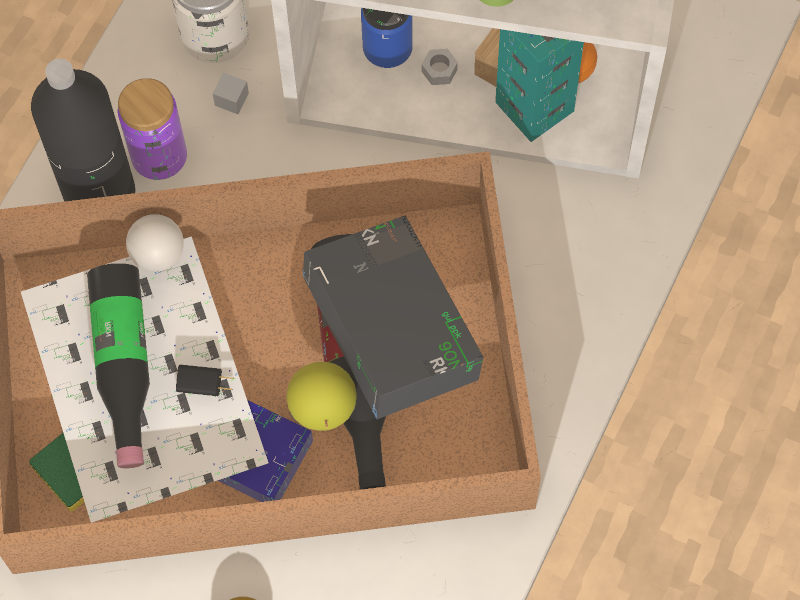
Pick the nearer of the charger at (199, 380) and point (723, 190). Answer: the charger at (199, 380)
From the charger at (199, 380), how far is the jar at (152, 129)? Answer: 0.30 metres
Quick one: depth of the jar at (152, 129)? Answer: 2.51 metres
